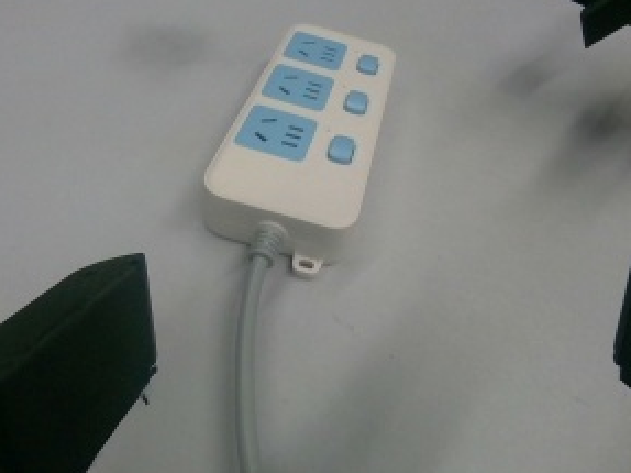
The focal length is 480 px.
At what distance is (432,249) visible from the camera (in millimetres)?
239

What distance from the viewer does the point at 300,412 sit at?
179 millimetres

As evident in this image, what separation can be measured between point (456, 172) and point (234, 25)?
196 millimetres

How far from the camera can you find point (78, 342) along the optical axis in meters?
0.069

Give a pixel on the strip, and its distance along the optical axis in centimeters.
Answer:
(297, 139), 23.1 centimeters

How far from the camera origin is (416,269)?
0.230 metres

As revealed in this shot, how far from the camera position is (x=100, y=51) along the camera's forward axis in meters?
0.304

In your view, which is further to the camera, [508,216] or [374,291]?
[508,216]

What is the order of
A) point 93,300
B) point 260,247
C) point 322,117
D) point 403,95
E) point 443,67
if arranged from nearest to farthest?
point 93,300 < point 260,247 < point 322,117 < point 403,95 < point 443,67

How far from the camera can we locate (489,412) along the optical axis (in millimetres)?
189

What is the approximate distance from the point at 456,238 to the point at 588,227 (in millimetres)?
87

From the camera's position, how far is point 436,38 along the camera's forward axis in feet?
1.258

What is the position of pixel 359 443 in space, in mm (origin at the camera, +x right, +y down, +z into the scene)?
(16, 76, 174)

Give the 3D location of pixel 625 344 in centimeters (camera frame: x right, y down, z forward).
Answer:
(4.8, 1.7, 7.1)

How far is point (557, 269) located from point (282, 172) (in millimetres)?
151

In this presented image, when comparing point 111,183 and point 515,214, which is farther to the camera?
point 515,214

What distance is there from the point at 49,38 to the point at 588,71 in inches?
16.06

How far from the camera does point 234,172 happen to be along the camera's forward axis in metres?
0.212
